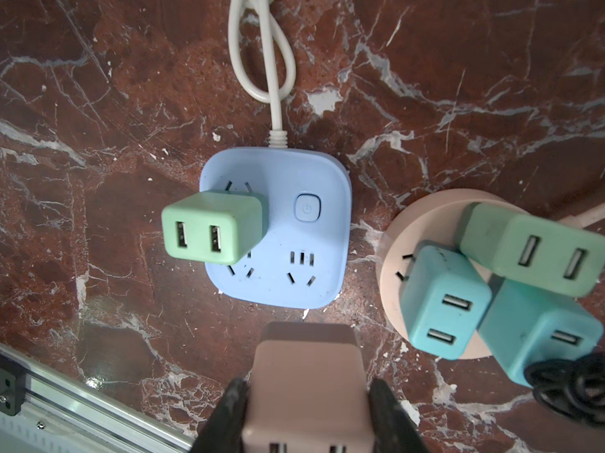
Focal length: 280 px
Operator: How wide is the green plug seen at (536, 251) from the gripper's point of view in cm?
Robot: 2.5
Operator: Need depth of the blue power strip seen at (291, 272) from the camera. I need it in cm.
Robot: 18.5
